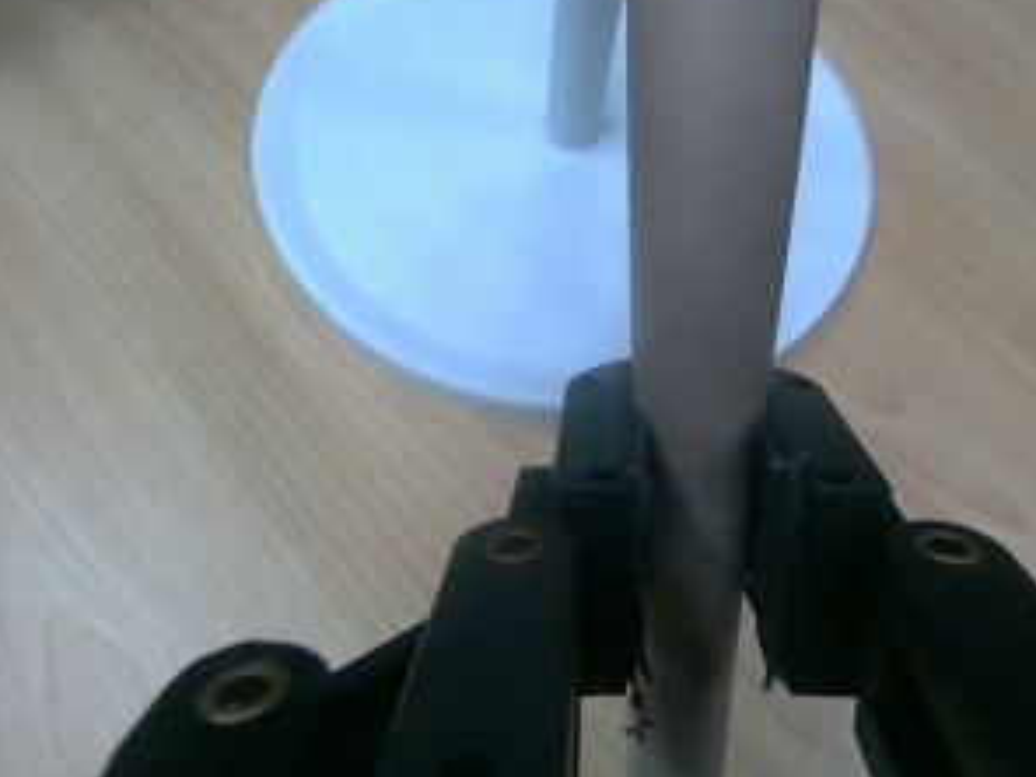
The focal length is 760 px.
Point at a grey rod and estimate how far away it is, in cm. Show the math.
Pixel: (582, 40)
Edges: (550, 59), (610, 64)
Size in pixels = √((610 − 550)² + (64 − 59)²) = 60 px
Actual size ≈ 1.8 cm
Distance = focal length × actual size ÷ size in pixels = 760 × 1.8 ÷ 60 = 22.8 cm
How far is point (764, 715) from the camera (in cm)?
19.9
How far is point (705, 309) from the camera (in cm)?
7.5
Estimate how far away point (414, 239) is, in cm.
23.8
